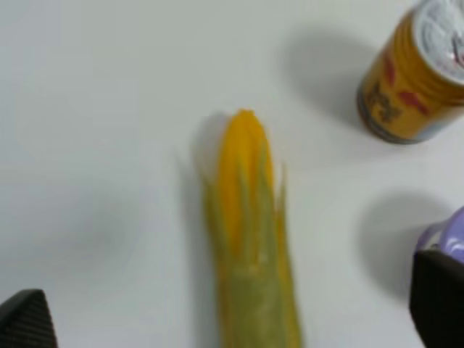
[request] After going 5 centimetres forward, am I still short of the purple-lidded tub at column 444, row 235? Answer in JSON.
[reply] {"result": true}
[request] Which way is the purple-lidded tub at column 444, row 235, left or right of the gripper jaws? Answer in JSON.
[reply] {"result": "right"}
